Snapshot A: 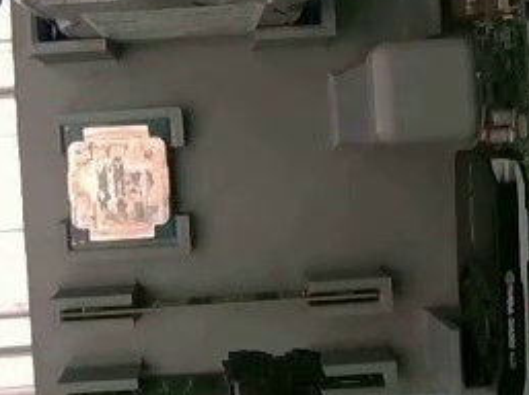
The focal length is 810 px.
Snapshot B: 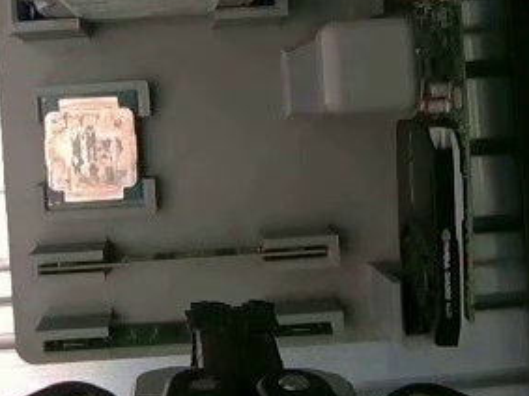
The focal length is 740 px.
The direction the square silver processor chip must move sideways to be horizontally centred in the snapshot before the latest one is right.
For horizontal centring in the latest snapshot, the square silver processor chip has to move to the right.
